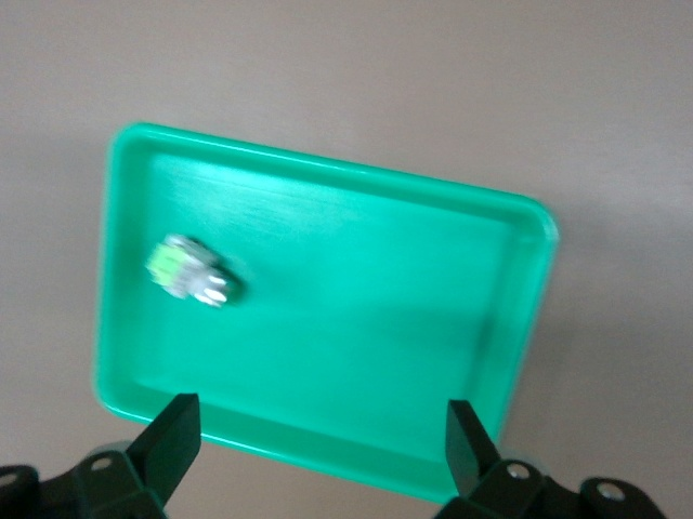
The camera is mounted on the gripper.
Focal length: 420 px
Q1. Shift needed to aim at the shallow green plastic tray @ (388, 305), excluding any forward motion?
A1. Correction is 41 mm to the right and 14 mm up.

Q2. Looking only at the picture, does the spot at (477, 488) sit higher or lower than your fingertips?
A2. The spot at (477, 488) is lower in the picture.

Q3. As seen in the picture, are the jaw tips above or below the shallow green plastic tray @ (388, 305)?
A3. The jaw tips appear below the shallow green plastic tray @ (388, 305) in the picture.

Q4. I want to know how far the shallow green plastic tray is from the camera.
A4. Roughly 338 mm.

